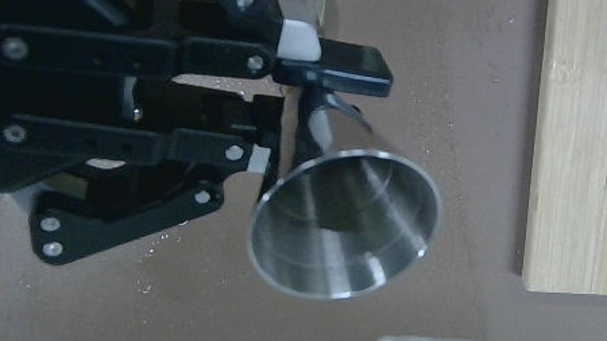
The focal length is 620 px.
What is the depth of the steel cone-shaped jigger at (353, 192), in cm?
17.1
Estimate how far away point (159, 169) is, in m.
0.21
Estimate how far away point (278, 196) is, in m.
0.17
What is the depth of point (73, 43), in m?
0.16
